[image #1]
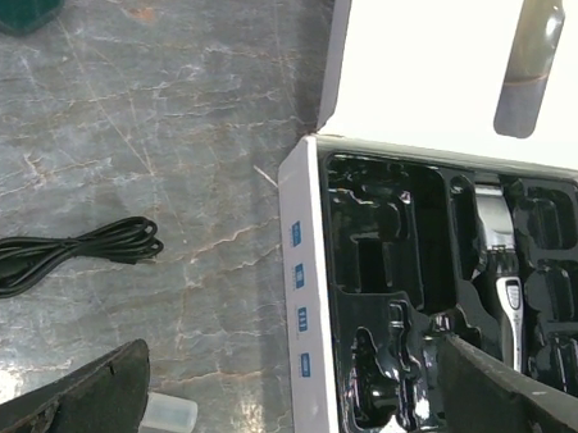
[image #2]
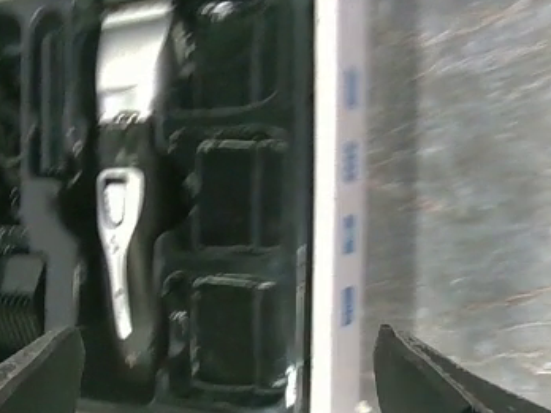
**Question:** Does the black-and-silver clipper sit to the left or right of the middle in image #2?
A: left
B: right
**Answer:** A

